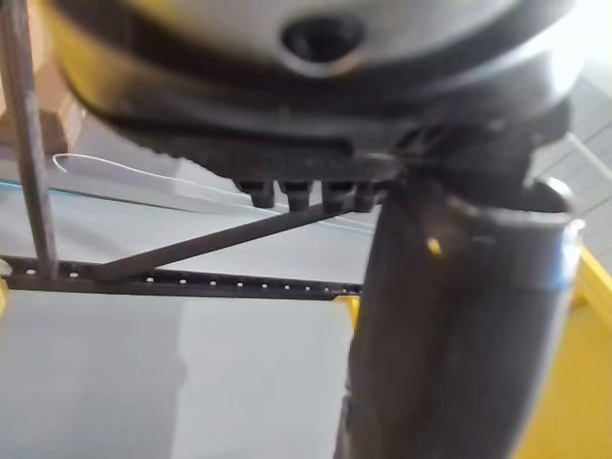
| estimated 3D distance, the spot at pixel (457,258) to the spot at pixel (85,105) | 6.8 centimetres |
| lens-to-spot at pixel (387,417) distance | 6.3 centimetres |
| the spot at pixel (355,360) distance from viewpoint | 7.4 centimetres |
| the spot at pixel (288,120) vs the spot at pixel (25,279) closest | The spot at pixel (288,120) |
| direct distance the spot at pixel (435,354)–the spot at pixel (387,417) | 2.3 centimetres |
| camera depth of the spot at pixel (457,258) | 4.5 centimetres |
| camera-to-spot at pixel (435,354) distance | 5.1 centimetres |
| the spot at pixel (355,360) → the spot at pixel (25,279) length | 66.6 centimetres |
